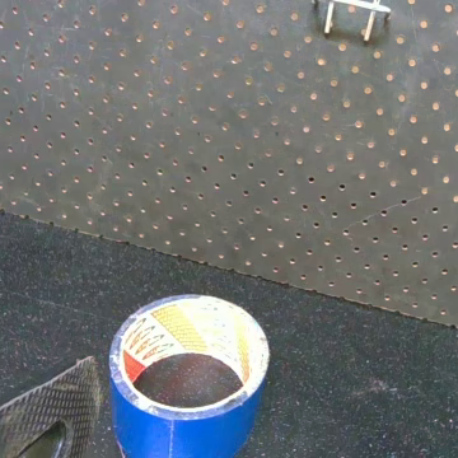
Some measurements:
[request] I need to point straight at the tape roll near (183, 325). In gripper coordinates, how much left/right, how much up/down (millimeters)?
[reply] 74 mm left, 108 mm down.
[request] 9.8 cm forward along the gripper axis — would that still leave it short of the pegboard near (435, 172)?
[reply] Yes.
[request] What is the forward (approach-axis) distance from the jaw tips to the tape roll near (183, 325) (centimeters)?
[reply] 13.7 cm.
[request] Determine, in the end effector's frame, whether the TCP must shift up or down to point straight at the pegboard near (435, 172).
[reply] Down.
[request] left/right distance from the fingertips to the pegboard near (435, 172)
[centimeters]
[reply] 10.5 cm right.
